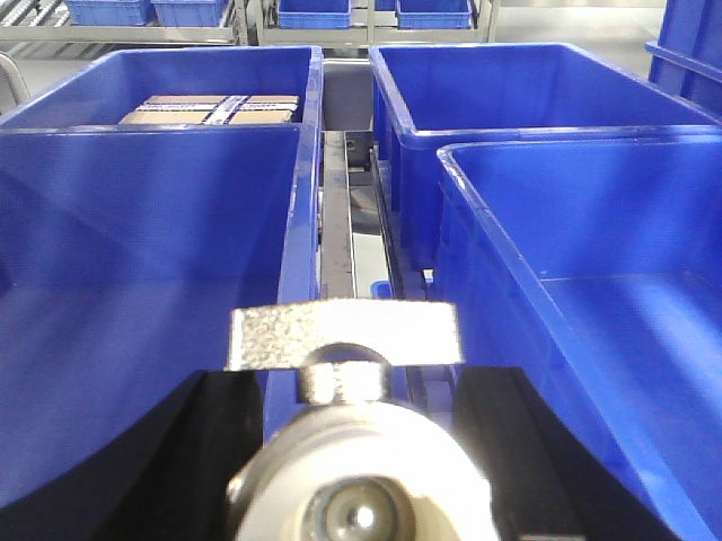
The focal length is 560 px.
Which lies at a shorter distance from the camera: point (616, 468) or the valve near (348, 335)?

the valve near (348, 335)

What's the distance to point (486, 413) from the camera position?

9 centimeters

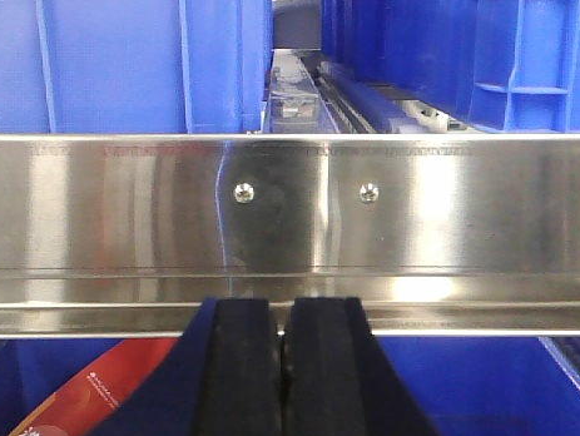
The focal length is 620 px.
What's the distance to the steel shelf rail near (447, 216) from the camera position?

29 centimeters

